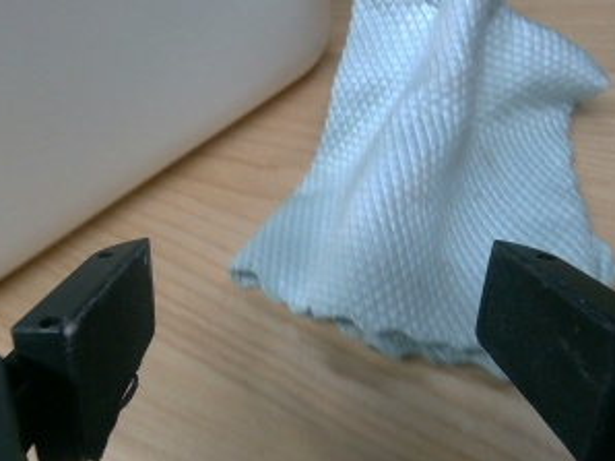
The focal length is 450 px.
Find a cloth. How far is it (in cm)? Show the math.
Pixel: (440, 176)
Edge pixels: (326, 123), (612, 258)
Size in pixels = √((612 - 326)² + (258 - 123)²) = 316 px
Physical size ≈ 10.1 cm
Distance = focal length · physical size / size in pixels = 450 · 10.1 / 316 = 14.4 cm
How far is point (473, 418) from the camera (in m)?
0.117
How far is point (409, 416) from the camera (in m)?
0.121
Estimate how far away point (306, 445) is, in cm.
12.3
